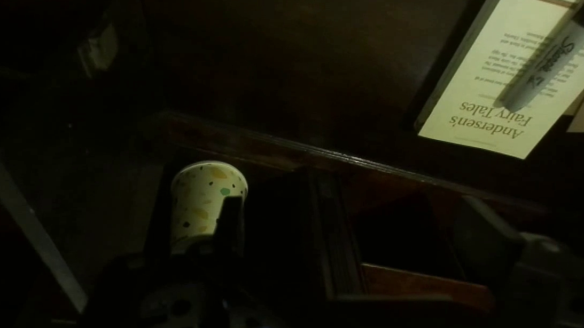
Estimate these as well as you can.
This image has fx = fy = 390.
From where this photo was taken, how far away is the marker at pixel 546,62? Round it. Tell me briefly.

The camera is 35 cm from the marker at pixel 546,62.

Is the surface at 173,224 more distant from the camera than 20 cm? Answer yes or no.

yes

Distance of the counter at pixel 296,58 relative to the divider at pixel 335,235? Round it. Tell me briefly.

approx 17 cm

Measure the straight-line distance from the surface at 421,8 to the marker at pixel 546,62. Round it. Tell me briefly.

I get 12 cm.

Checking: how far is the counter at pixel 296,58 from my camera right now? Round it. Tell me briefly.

Somewhere near 36 cm.

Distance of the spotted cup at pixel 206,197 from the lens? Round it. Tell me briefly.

I'd estimate 39 cm.

